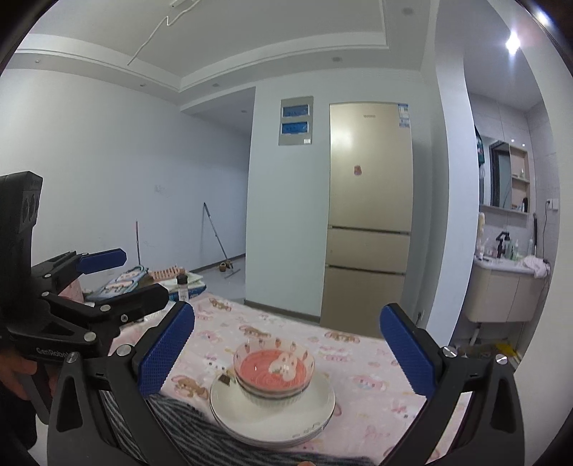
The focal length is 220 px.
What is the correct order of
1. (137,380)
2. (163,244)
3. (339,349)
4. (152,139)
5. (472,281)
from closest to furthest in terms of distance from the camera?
(137,380) → (339,349) → (472,281) → (152,139) → (163,244)

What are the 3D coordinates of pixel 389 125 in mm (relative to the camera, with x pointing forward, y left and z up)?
(1106, -635, 696)

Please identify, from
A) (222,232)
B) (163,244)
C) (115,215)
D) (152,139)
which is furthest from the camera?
(222,232)

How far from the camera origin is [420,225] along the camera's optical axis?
1.559 m

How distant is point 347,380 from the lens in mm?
380

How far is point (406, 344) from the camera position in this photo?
78mm

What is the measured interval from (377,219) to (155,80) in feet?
8.651

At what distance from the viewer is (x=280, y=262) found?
6.897 feet

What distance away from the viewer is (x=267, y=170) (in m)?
2.031

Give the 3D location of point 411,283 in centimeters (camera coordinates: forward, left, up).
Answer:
(164.1, -107.4, -37.3)

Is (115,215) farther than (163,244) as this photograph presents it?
No

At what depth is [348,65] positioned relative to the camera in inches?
60.08

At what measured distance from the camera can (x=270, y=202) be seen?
6.763 ft

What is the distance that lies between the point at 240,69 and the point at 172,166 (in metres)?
1.544

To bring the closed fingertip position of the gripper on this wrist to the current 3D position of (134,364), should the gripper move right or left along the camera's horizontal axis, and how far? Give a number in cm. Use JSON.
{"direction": "left", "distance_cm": 5.6}

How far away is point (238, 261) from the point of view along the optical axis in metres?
4.006

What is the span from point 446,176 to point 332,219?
2.769 ft

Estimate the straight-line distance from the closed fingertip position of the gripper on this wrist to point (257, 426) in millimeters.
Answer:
276

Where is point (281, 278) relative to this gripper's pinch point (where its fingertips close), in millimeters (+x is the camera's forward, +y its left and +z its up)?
(1993, 41, -346)

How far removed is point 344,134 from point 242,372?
1.343 m

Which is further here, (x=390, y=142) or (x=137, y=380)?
(x=390, y=142)

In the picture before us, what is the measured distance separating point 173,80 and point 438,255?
3.190 meters

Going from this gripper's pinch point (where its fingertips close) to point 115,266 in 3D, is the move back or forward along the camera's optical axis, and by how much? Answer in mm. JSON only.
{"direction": "forward", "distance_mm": 48}

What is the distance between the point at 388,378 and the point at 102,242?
2.652 meters

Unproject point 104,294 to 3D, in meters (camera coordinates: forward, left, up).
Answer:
(0.538, 0.612, -0.185)

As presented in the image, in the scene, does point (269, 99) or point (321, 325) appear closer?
point (321, 325)

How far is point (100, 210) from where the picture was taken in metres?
1.732
